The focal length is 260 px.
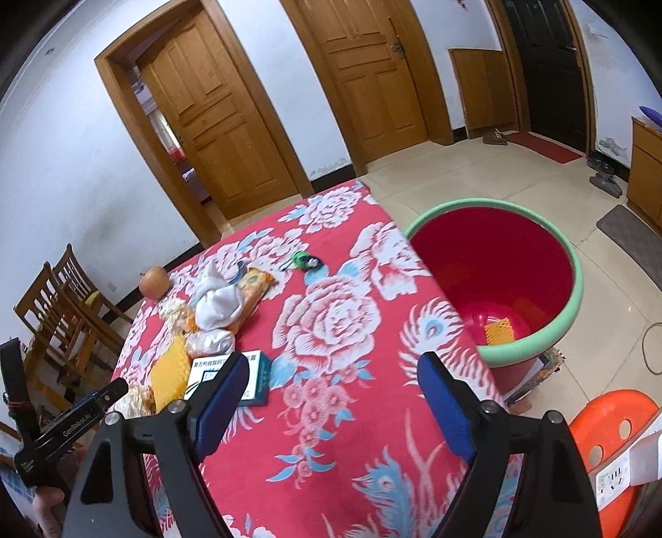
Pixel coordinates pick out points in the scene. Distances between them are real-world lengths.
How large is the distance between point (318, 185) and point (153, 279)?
5.322 ft

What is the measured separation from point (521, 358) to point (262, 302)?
285mm

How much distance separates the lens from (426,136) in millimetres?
1979

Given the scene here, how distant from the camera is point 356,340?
0.219 meters

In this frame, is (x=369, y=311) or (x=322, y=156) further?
(x=322, y=156)

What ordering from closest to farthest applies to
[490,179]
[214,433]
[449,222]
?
[214,433] → [449,222] → [490,179]

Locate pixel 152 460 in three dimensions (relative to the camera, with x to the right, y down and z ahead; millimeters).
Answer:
(-206, 199, 184)

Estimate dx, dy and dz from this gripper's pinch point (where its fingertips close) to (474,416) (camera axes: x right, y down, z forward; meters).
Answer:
(0.044, 0.004, -0.066)

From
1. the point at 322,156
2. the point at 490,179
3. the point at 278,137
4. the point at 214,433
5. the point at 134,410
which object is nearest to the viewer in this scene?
the point at 214,433

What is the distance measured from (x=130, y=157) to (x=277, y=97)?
113.9cm

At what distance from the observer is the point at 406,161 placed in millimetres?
1780

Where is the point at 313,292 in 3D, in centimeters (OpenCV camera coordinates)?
(-2.1, 0.6, 28.3)

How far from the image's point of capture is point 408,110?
178.4 centimetres

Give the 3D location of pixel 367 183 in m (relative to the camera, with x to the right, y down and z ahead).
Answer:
(0.254, -0.749, 1.719)

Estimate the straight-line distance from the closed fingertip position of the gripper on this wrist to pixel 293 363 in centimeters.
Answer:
10.9

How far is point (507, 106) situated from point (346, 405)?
2.871 metres

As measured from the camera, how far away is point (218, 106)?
145.0 cm

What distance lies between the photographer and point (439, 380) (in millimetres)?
86

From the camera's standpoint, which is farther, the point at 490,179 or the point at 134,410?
the point at 490,179

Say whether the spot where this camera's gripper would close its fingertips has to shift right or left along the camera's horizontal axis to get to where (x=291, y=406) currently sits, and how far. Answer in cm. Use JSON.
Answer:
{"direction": "left", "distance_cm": 3.5}

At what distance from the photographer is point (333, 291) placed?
0.272 metres

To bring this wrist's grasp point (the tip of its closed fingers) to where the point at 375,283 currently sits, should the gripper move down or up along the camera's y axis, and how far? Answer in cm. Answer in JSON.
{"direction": "up", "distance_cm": 4.1}

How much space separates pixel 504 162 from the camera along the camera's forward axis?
1.350 m

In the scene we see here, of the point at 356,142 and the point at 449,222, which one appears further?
the point at 356,142

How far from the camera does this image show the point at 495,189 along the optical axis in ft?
3.859

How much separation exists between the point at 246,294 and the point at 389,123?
2.184 m

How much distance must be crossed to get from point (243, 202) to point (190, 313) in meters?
2.021
